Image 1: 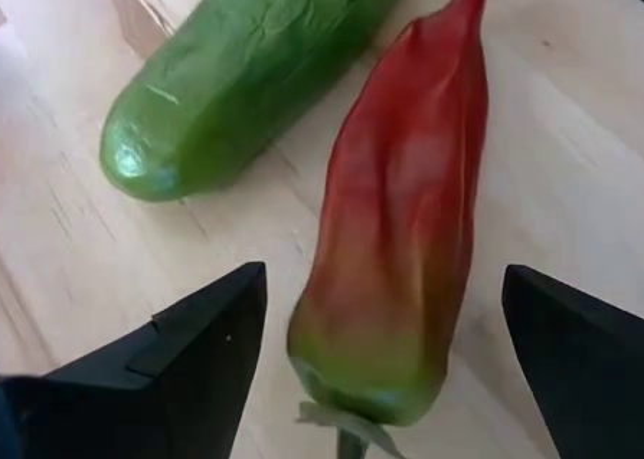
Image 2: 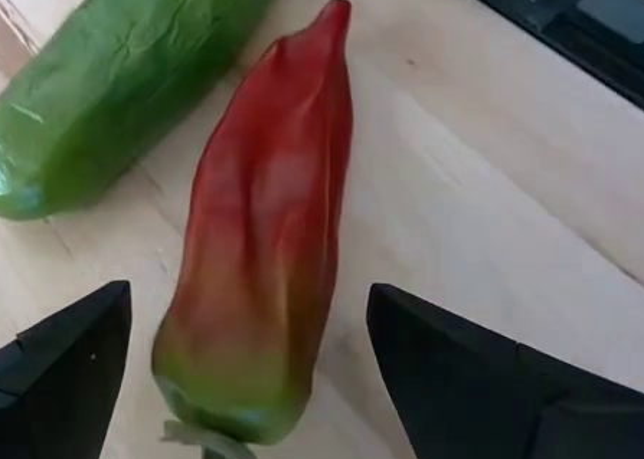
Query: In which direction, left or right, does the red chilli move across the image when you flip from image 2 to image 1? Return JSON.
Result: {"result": "right"}
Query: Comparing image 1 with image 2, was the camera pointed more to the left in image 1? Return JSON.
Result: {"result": "yes"}
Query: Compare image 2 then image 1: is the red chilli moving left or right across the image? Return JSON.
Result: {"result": "right"}
